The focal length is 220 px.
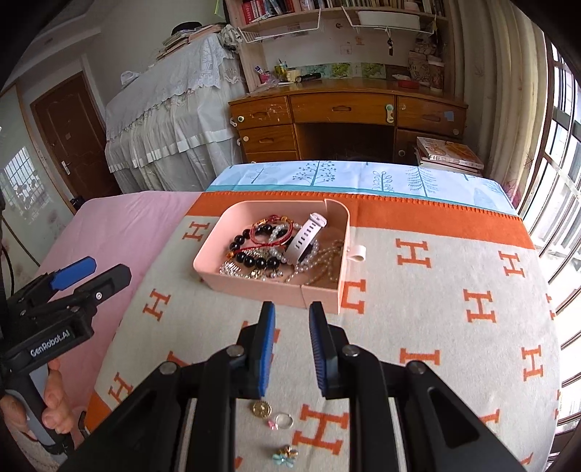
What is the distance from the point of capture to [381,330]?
7.98 inches

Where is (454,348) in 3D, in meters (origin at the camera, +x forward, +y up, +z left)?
(0.167, -0.101, -0.169)

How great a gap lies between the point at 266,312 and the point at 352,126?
4.434 feet

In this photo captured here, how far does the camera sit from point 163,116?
3.420ft

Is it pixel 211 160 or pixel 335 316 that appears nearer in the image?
pixel 335 316

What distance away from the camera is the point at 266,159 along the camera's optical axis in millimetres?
1194

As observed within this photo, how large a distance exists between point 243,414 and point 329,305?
142 millimetres

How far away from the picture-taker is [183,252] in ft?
1.108

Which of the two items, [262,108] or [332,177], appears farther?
[262,108]

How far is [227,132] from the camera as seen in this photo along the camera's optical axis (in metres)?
1.133

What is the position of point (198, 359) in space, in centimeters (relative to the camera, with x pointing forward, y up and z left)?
(21.5, -12.5, 10.6)

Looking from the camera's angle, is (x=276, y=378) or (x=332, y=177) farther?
(x=332, y=177)

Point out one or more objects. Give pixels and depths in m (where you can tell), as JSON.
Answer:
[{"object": "pink jewelry box", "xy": [254, 287], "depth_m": 0.229}, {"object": "ring", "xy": [284, 421]}, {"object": "white watch", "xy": [305, 235], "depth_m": 0.227}]

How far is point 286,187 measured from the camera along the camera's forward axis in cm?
39.9

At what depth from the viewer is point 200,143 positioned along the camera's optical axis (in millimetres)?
1104

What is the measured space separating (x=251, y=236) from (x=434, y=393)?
0.265m

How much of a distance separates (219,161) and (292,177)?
95.2 centimetres

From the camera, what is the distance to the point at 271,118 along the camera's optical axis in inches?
38.41
